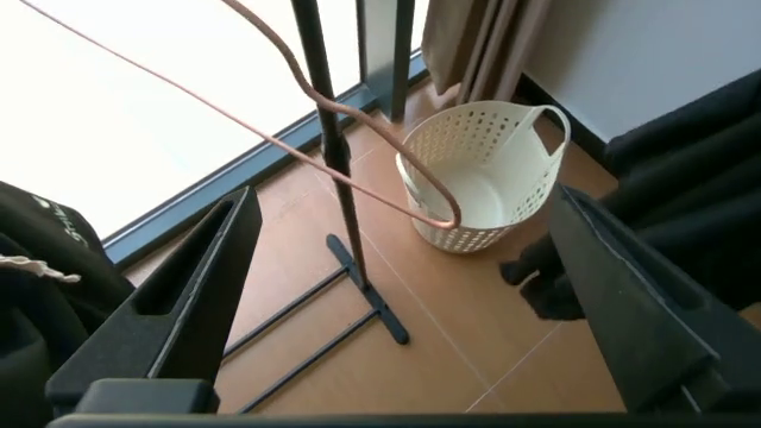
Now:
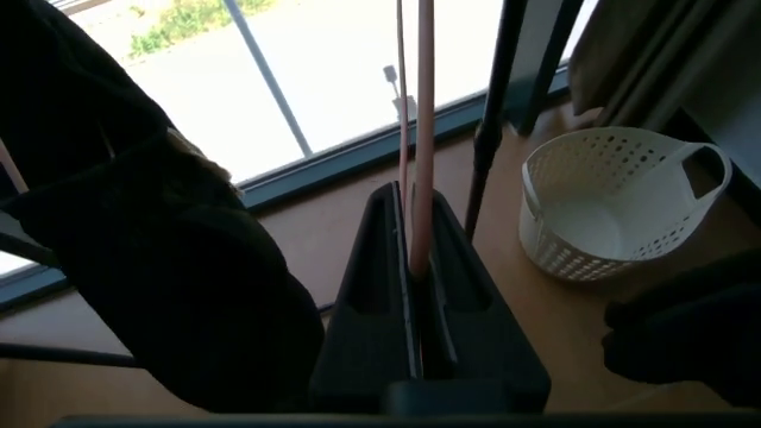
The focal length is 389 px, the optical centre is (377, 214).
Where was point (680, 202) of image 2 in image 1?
[539, 161]
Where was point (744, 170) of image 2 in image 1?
[584, 123]
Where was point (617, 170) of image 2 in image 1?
[483, 141]
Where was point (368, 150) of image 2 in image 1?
[245, 166]
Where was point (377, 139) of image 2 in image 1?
[252, 153]
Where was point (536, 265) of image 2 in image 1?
[434, 245]
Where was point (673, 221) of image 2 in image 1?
[536, 179]
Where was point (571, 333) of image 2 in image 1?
[476, 300]
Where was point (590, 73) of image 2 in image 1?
[441, 54]
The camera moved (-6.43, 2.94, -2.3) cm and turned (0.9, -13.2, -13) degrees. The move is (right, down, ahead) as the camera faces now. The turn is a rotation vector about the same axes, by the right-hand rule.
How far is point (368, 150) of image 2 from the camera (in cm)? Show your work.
Match in image 1: (245, 166)
Lens distortion: small
With the camera's turn undone = (245, 166) rotated by (-0.9, 13.2, 13) degrees = (351, 157)
Parallax in x = 351 - 368 = -17 px
Pixels from centre = 351 - 377 = -26 px
Depth = (focal length · move right - pixels from centre · move ahead) / parallax = (389 · (-6.43) - (-26) · (-2.3)) / (-17) = (-2501.27 - 59.8) / (-17) = -2561.07 / (-17) = 150.7 cm
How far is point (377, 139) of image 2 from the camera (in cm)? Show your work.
Match in image 1: (252, 153)
Lens distortion: small
With the camera's turn undone = (252, 153) rotated by (-0.9, 13.2, 13) degrees = (360, 146)
Parallax in x = 360 - 377 = -17 px
Pixels from centre = 360 - 377 = -17 px
Depth = (focal length · move right - pixels from centre · move ahead) / parallax = (389 · (-6.43) - (-17) · (-2.3)) / (-17) = (-2501.27 - 39.1) / (-17) = -2540.37 / (-17) = 149.4 cm
